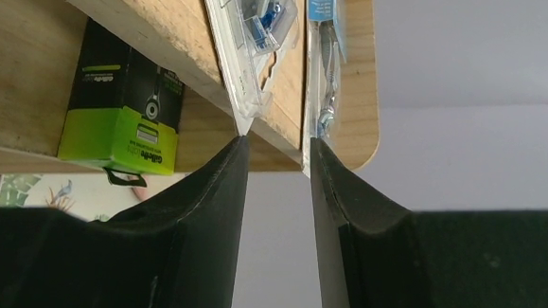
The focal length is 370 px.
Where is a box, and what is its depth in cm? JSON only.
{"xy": [122, 120], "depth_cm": 31.6}
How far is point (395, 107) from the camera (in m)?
0.849
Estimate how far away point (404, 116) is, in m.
0.838
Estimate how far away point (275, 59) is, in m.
0.199
